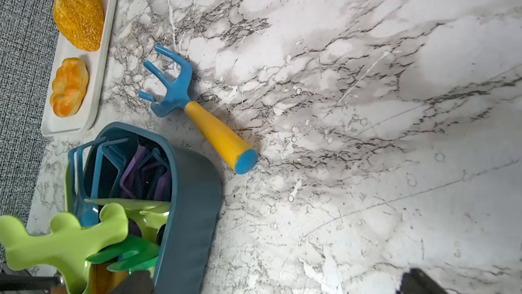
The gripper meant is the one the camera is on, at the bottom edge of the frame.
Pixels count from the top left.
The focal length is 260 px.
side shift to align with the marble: right by 0.106 meters
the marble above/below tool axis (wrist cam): up by 0.053 meters
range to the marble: 0.185 meters
